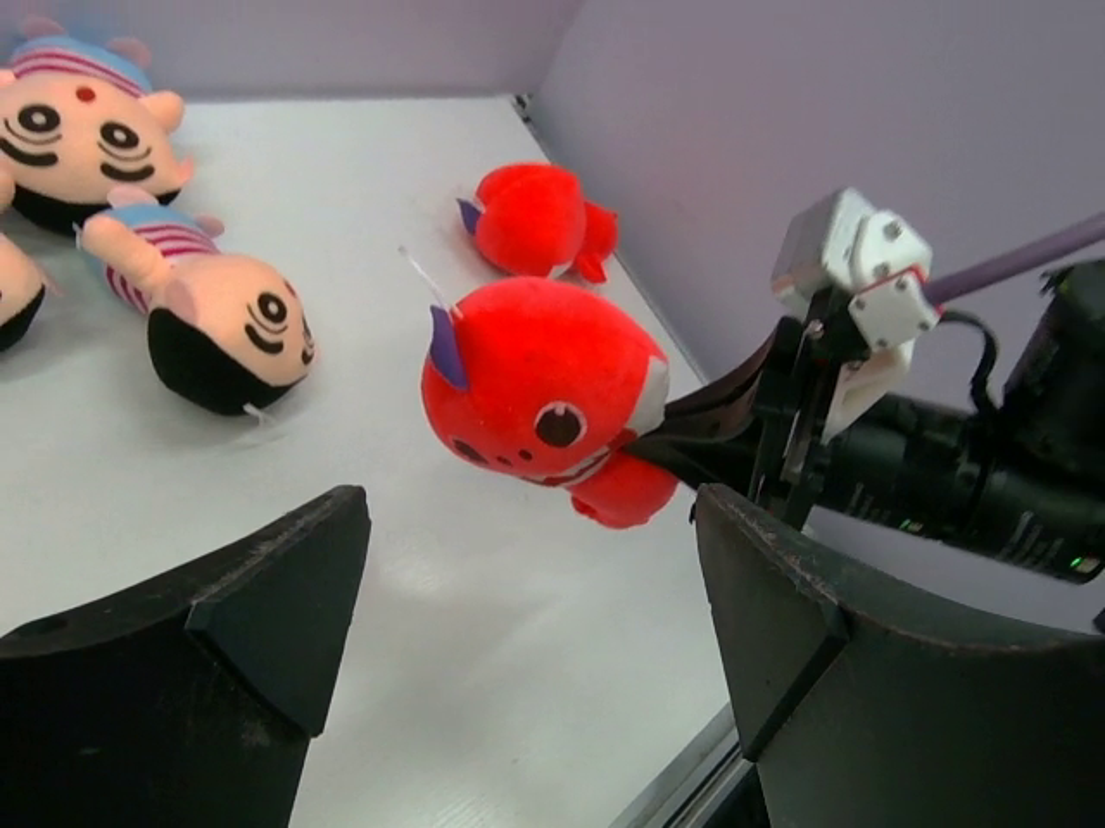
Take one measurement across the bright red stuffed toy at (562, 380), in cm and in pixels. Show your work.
Real size ≈ 9.0 cm
Edge pixels: (517, 477), (601, 299)
Size in the image = sqrt((601 - 517)^2 + (477 - 299)^2) = 197 px
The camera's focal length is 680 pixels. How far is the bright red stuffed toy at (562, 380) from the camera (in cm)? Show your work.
Distance from the camera = focal length * real size / size in the image = 680 * 9.0 / 197 = 31.1 cm
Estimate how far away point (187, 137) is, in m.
0.586
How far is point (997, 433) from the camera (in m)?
0.255
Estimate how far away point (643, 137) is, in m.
0.788
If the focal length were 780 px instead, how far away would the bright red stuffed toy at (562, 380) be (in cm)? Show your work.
Distance from the camera = focal length * real size / size in the image = 780 * 9.0 / 197 = 35.6 cm
